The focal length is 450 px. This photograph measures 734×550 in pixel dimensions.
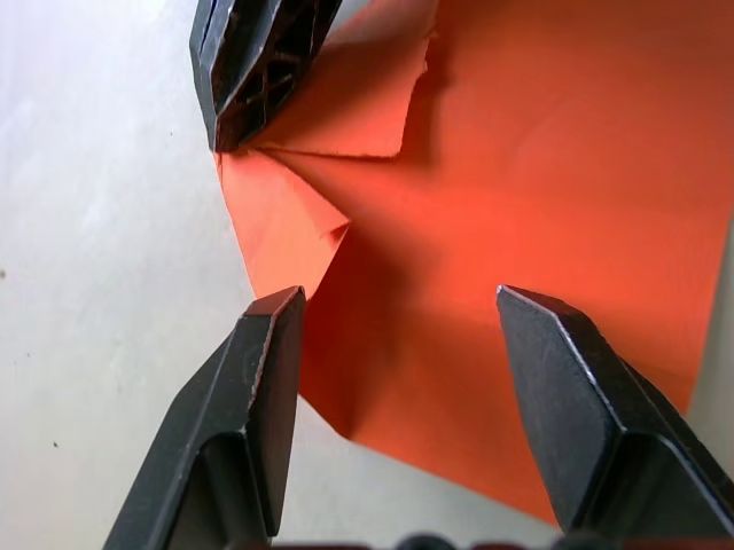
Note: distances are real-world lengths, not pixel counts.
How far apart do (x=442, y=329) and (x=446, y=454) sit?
0.101ft

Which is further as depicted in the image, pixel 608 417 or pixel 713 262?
pixel 713 262

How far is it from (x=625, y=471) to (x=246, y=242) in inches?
4.37

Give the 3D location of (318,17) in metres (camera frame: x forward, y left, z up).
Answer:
(0.115, 0.012, 0.066)

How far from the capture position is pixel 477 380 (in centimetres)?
9.7

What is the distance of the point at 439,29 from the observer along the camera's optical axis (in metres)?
0.126

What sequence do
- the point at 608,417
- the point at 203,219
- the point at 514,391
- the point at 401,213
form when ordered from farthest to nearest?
the point at 203,219 → the point at 401,213 → the point at 514,391 → the point at 608,417

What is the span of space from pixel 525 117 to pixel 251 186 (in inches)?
3.15

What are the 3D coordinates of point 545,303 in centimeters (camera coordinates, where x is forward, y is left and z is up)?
(8.2, -3.3, -0.5)

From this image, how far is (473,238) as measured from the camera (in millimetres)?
106

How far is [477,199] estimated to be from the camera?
108 mm

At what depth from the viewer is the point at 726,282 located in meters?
0.099

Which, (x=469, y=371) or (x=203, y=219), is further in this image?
(x=203, y=219)

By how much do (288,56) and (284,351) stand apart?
0.268 feet

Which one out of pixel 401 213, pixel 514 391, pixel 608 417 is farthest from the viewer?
pixel 401 213

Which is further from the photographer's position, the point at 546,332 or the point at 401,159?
the point at 401,159

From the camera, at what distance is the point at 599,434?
6.2 centimetres

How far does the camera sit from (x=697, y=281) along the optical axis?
9.3 cm

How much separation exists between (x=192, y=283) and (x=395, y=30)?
3.92 inches

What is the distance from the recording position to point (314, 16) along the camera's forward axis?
0.114m

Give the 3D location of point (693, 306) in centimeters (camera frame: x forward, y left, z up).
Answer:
(9.2, -6.8, -0.7)

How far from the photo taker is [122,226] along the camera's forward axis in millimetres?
165
